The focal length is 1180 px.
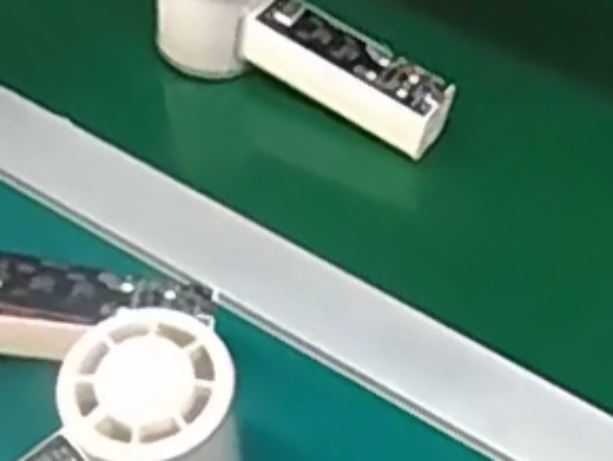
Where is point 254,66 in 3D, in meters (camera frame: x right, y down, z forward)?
(-0.025, -0.078, 0.574)

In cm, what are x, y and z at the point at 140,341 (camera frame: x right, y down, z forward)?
(-5.5, 3.7, 39.3)

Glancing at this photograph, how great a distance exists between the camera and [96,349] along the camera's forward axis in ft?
1.282

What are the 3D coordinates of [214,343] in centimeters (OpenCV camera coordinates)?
(-3.1, 3.8, 39.5)

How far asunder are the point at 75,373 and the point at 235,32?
0.219 metres

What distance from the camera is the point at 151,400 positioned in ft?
1.246

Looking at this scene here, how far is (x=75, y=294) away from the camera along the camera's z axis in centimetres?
43.4

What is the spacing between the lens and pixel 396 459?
1.410 feet

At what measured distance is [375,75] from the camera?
530mm

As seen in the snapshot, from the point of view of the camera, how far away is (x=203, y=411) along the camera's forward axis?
1.240 ft

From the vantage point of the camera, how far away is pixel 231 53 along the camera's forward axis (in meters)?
0.565

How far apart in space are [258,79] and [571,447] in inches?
9.59

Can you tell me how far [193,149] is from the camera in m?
0.645

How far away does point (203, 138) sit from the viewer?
63.4 centimetres

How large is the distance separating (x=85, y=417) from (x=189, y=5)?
23.4 cm
